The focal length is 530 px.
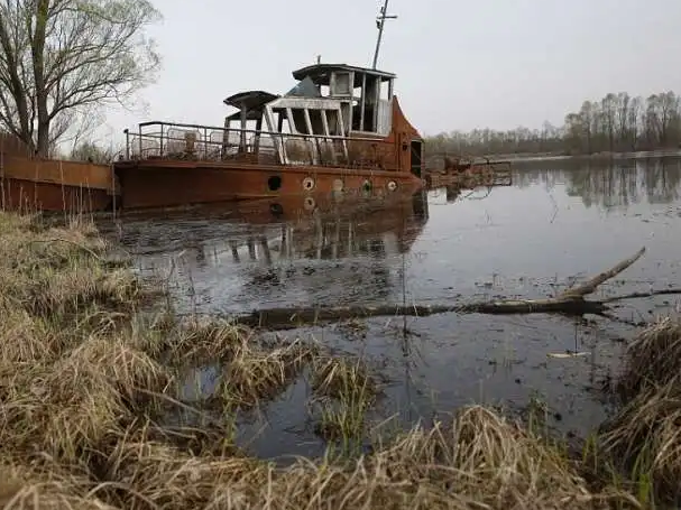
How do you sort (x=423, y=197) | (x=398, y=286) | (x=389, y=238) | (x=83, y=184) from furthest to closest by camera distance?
(x=423, y=197) > (x=83, y=184) > (x=389, y=238) > (x=398, y=286)

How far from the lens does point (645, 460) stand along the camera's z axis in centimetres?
233

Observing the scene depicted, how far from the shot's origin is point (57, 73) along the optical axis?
19622mm

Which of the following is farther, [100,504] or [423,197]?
[423,197]

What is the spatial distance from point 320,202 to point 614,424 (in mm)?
12370

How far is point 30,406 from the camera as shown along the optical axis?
8.01ft

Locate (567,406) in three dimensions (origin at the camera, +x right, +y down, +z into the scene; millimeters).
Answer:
(1223, 822, 2981)

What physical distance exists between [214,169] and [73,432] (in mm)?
11924

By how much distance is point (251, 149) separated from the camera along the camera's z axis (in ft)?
48.9

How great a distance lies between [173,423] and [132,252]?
5.71m

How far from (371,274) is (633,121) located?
88931 mm

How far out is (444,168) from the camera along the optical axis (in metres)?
26.7

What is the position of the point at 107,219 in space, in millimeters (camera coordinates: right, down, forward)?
(-5717, -880, 12742)

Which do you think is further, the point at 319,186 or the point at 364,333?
the point at 319,186

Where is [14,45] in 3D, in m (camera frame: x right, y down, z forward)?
(-11.63, -7.48, 18.39)

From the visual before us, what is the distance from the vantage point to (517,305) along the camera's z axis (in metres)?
4.53

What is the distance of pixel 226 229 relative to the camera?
34.1 feet

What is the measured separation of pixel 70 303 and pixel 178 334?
1715 millimetres

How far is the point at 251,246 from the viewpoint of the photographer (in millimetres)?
8611

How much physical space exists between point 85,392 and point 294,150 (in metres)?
12.8

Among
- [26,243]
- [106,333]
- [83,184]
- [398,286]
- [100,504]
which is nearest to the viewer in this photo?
[100,504]

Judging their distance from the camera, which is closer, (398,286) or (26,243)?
(398,286)

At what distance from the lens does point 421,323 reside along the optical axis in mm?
4451
